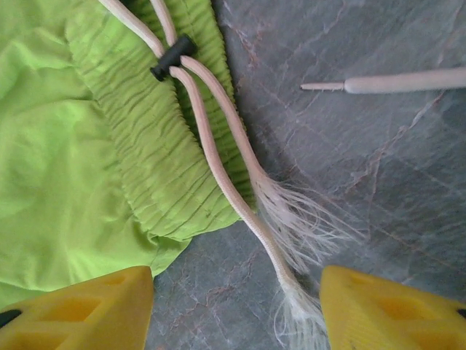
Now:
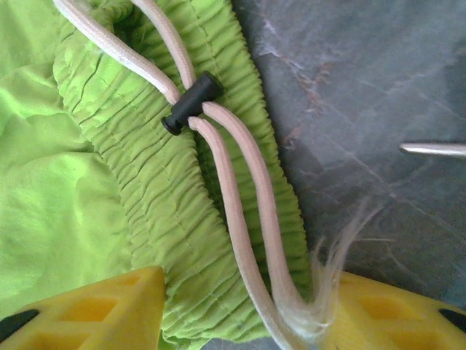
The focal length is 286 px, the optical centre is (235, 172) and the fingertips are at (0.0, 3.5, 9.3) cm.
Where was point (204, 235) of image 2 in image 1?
[182, 150]
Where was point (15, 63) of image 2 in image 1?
[28, 25]
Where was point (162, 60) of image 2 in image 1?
[153, 25]
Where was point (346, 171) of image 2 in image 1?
[271, 107]
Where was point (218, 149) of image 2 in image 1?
[193, 92]
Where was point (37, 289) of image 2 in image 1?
[34, 215]
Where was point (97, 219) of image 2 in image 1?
[90, 155]
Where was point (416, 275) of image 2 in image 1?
[311, 177]
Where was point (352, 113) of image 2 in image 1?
[274, 66]
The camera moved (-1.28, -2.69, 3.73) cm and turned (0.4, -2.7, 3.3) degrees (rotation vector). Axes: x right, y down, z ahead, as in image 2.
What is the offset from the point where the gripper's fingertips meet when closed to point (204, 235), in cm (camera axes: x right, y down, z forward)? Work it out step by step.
In image 1: (182, 150)
Lens distortion: small
Corrected for the turn = (182, 150) rotated by (-0.4, 2.7, -3.3) degrees = (195, 155)
Parallax in y = 155 - 235 = -80 px
Pixels from centre = 155 - 172 = -17 px
Depth = (focal length × move down - pixels from centre × move ahead) / parallax = (286 × (-2.69) - (-17) × 3.73) / (-80) = (-769.34 - (-63.41)) / (-80) = -705.93 / (-80) = 8.8 cm
Right of the camera = (x - centre x) × depth / focal length = (204 - 235) × 8.8 / 286 = -1.0 cm
Down from the camera = (y - centre y) × depth / focal length = (235 - 172) × 8.8 / 286 = 1.9 cm
From the fingertips = (right, down, depth) - fingertips = (-1.0, 1.9, 8.8) - (0.0, 3.5, 9.3) = (-1.0, -1.6, -0.5) cm
If I closed now, would that point be between the fingertips? maybe
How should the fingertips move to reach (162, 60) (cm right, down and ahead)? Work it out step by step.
In image 1: (153, 25)
Lens distortion: small
Corrected for the turn = (153, 25) rotated by (-0.4, 2.7, -3.3) degrees = (160, 34)
Parallax in y = 34 - 60 = -26 px
Pixels from centre = 34 - 172 = -138 px
Depth = (focal length × move down - pixels from centre × move ahead) / parallax = (286 × (-2.69) - (-138) × 3.73) / (-26) = (-769.34 - (-514.74)) / (-26) = -254.6 / (-26) = 9.8 cm
Right of the camera = (x - centre x) × depth / focal length = (162 - 235) × 9.8 / 286 = -2.5 cm
Down from the camera = (y - centre y) × depth / focal length = (60 - 172) × 9.8 / 286 = -3.8 cm
From the fingertips = (right, down, depth) - fingertips = (-2.5, -3.8, 9.8) - (0.0, 3.5, 9.3) = (-2.5, -7.3, 0.5) cm
If I closed now, would that point be between the fingertips? no
